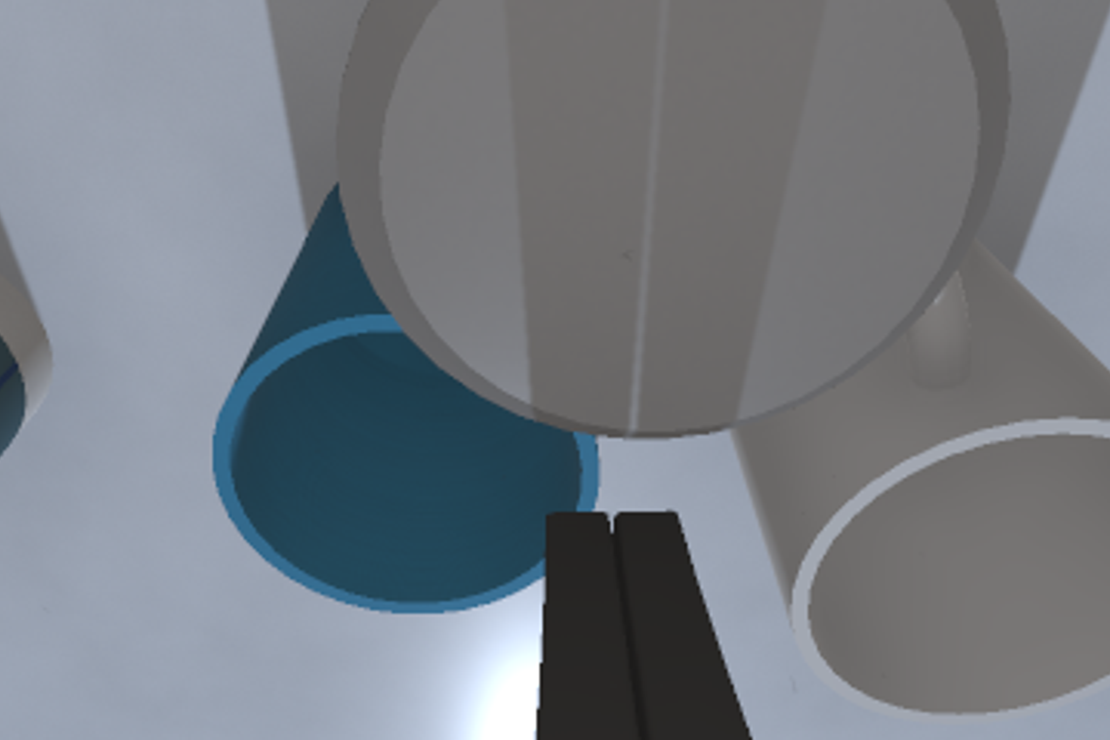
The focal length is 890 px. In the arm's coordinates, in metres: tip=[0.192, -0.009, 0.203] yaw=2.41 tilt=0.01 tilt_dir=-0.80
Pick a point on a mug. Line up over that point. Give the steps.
Mug: pixel (383, 454)
Where the gripper would land: (566, 161)
Gap right in the image ≈ -0.042 m
Gap up in the image ≈ -0.054 m
Image right, in the arm's axes = (cos(yaw), sin(yaw)) = (cos(2.41), sin(2.41)) = (-0.744, 0.668)
Image up, in the arm's axes = (-sin(yaw), cos(yaw)) = (-0.668, -0.744)
Move = gap right × image right + gap up × image up = -0.042 × (-0.744, 0.668) + (-0.054) × (-0.668, -0.744) = (0.067, 0.012) m
Target = tip + move = (0.192, -0.009) + (0.067, 0.012) = (0.259, 0.003) m
Length of the move = √(0.067² + 0.012²) = 0.068 m
Lined up before the move (within 0.02 m)? 0.068 ≥ 0.02, so no
